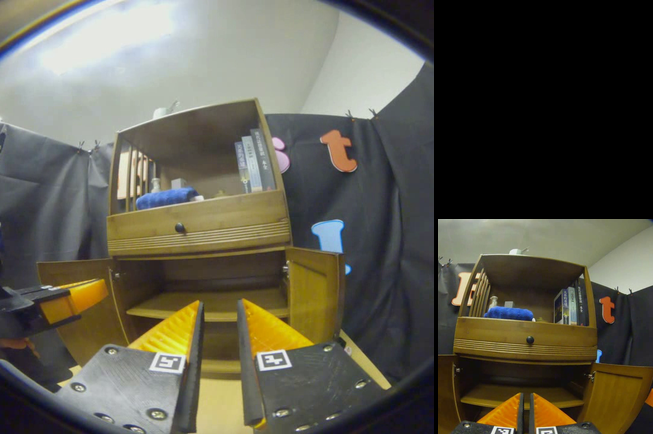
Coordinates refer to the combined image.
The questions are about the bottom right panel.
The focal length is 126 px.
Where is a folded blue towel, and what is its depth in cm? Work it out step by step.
Location: (508, 313)
Edge pixels: (487, 311), (533, 315)
Span in the image = √((533 - 487)² + (315 - 311)²) = 46 px
Actual span ≈ 17.3 cm
Depth = focal length · actual span / span in the image = 126 · 17.3 / 46 = 47.4 cm
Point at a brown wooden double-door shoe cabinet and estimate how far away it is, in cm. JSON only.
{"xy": [525, 341], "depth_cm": 41.3}
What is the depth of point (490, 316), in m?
0.447
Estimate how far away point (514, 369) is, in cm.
70.3
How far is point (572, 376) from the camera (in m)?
0.587
